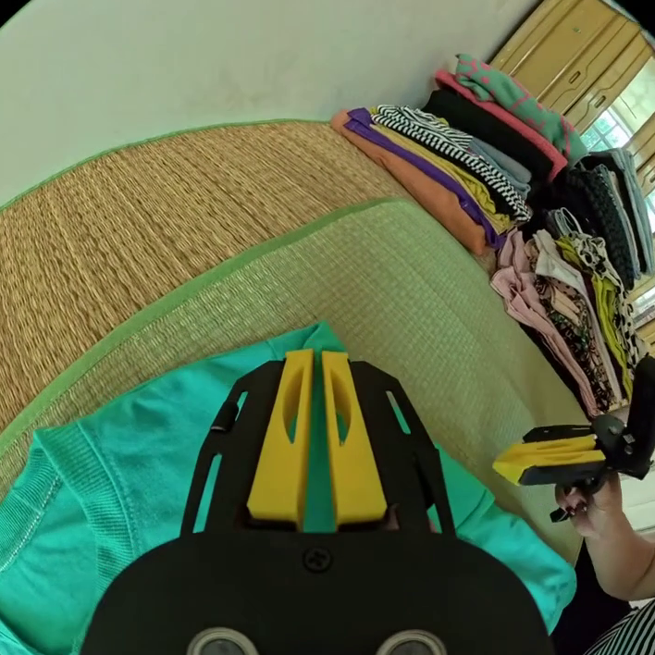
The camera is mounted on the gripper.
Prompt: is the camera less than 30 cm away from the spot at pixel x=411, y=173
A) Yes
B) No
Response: B

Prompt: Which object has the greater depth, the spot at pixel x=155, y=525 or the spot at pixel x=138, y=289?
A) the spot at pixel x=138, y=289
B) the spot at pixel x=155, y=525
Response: A

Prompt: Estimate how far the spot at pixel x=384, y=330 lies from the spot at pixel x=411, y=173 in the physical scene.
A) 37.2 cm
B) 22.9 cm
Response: A

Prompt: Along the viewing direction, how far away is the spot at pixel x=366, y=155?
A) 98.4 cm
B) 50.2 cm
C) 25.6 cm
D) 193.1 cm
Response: B

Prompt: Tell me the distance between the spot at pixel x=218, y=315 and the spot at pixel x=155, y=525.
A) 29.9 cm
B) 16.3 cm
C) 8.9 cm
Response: B

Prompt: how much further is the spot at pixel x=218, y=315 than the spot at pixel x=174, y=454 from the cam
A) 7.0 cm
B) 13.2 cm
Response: A

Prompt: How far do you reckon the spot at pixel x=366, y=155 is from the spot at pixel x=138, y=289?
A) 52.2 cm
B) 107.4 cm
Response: A

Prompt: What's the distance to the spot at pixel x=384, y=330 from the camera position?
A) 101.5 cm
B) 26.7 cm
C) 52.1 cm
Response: B

